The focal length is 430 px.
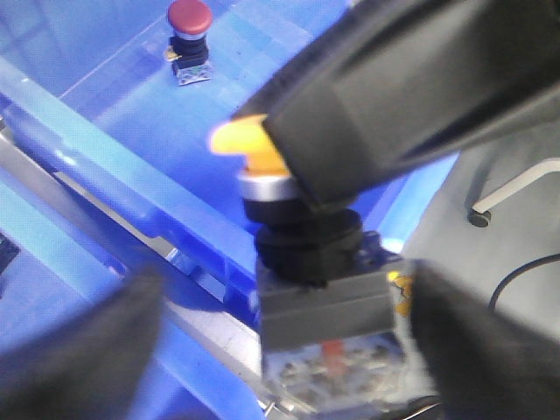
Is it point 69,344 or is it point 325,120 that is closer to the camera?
point 69,344

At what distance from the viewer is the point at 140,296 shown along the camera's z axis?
0.101 meters

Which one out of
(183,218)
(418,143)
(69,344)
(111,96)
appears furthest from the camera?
(111,96)

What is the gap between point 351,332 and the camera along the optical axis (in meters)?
0.113

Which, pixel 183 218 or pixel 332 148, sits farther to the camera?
pixel 183 218

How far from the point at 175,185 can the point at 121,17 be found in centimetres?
21.6

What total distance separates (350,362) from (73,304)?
281mm

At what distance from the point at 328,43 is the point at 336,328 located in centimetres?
7.3

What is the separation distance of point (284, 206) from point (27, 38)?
0.893 feet

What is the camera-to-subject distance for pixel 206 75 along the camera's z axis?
43.4 centimetres

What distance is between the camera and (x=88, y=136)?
23.0cm

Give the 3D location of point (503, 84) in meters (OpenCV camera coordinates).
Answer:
(0.050, -0.024, 0.097)

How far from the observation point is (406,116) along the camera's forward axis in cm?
10.3

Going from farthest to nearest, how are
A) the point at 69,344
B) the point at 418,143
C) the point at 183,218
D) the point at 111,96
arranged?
the point at 111,96 → the point at 183,218 → the point at 418,143 → the point at 69,344

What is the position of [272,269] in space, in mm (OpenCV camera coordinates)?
(-2, 22, 120)

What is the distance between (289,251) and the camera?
115mm

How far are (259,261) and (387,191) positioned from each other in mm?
131

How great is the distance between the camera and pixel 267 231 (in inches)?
4.85

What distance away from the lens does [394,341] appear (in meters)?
0.115

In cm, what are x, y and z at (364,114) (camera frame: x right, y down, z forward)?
(2.0, -1.9, 10.6)

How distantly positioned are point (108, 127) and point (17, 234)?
0.683ft

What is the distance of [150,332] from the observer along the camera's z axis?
0.345 ft

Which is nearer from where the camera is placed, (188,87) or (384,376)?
(384,376)
